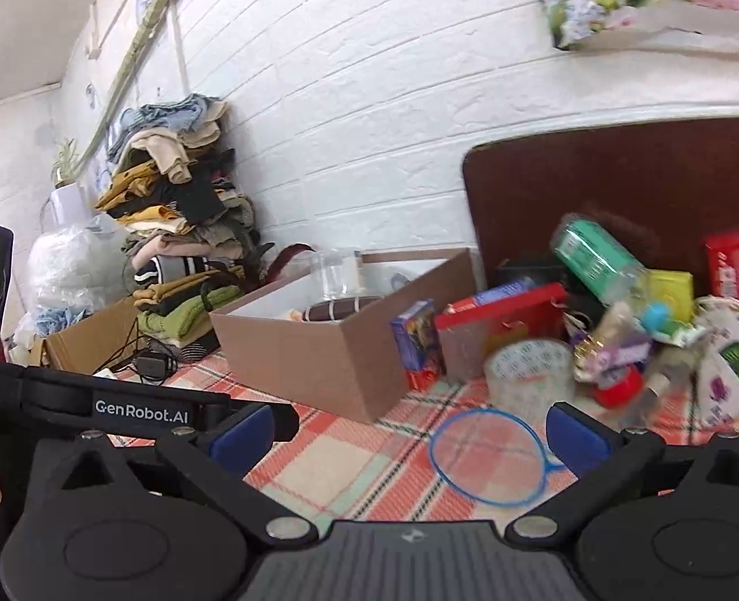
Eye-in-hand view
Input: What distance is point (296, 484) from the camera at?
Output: Point (296, 484) appears at a camera distance of 0.379 m.
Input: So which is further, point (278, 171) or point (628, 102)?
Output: Between point (278, 171) and point (628, 102), the greater distance from the camera belongs to point (278, 171).
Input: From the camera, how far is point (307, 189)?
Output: From the viewpoint of this photo, point (307, 189) is 0.743 m away.
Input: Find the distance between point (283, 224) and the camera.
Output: By my estimate, point (283, 224) is 0.824 m from the camera.
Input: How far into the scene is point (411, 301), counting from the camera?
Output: In camera coordinates, point (411, 301) has a depth of 0.479 m.
